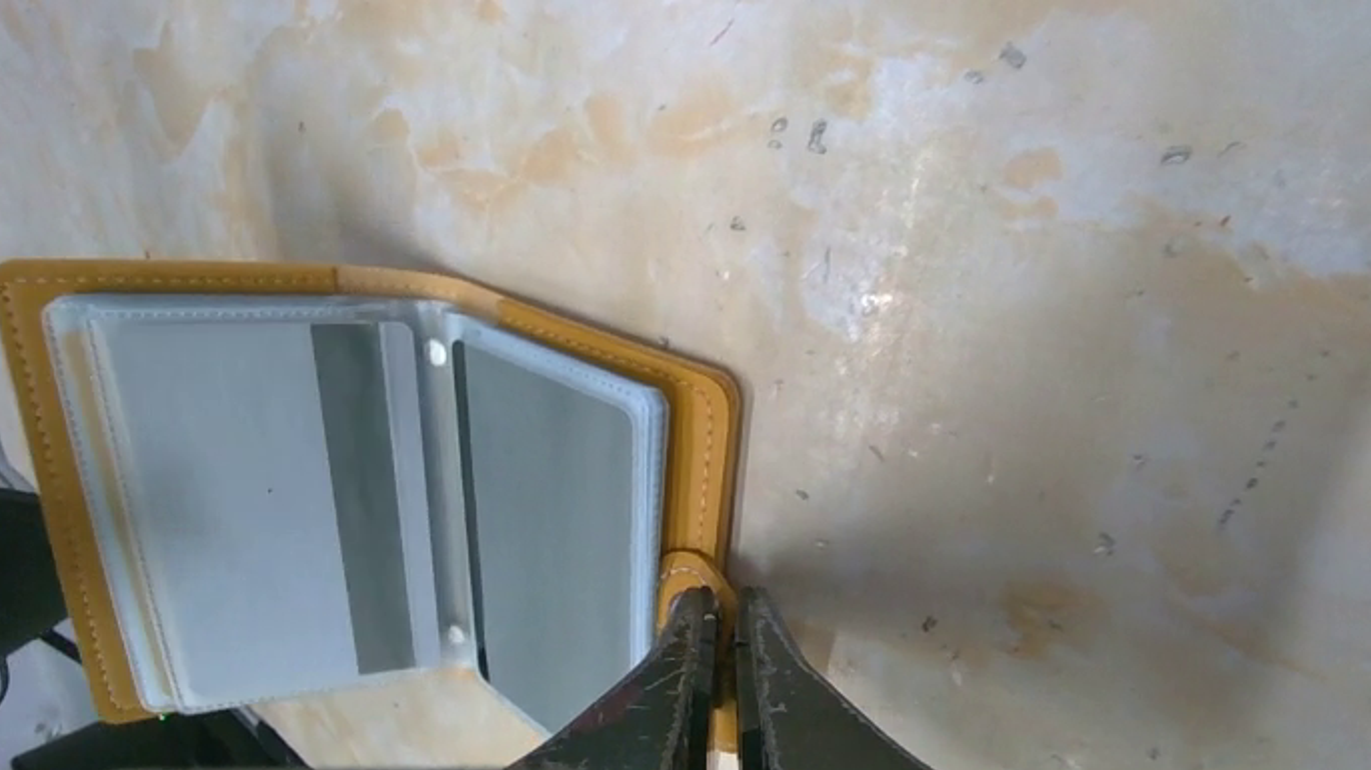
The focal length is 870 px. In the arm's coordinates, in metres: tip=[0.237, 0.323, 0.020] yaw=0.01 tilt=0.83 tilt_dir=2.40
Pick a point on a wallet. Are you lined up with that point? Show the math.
Wallet: at (385, 479)
Spot straight below the gripper: (757, 590)
Gap right in the image ≈ -0.085 m
Gap up in the image ≈ 0.008 m
Image right, in the arm's axes = (cos(yaw), sin(yaw)) = (cos(0.01), sin(0.01)) = (1.000, 0.010)
Image up, in the arm's axes = (-sin(yaw), cos(yaw)) = (-0.010, 1.000)
Move = gap right × image right + gap up × image up = -0.085 × (1.000, 0.010) + 0.008 × (-0.010, 1.000) = (-0.085, 0.007) m
Goal = tip + move = (0.237, 0.323) + (-0.085, 0.007) = (0.152, 0.330) m
Distance to move = √((-0.085)² + 0.007²) = 0.085 m
Lined up (within 0.02 m)? 0.085 ≥ 0.02, so no
